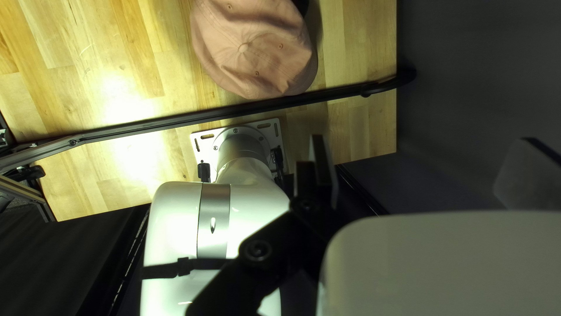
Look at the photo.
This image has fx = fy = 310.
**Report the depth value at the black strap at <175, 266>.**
13.7 inches

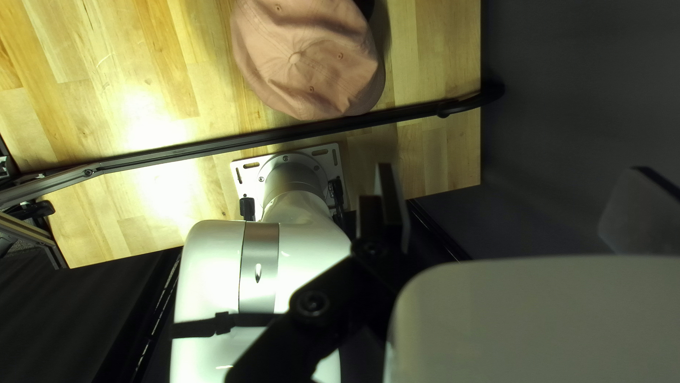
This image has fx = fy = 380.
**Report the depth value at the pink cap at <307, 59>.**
18.4 inches

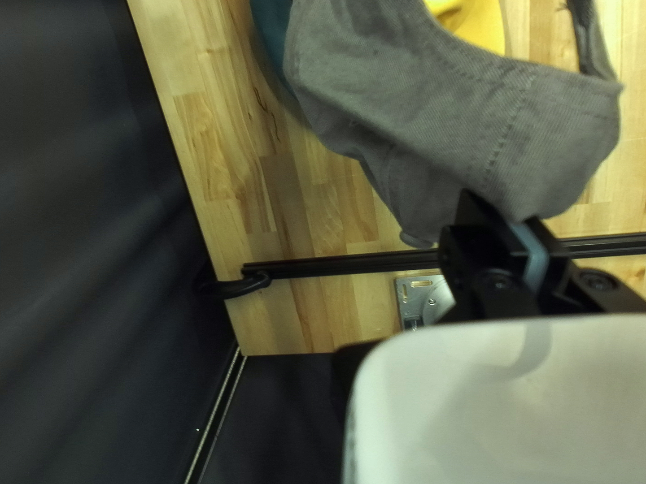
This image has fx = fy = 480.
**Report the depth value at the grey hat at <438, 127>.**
5.2 inches

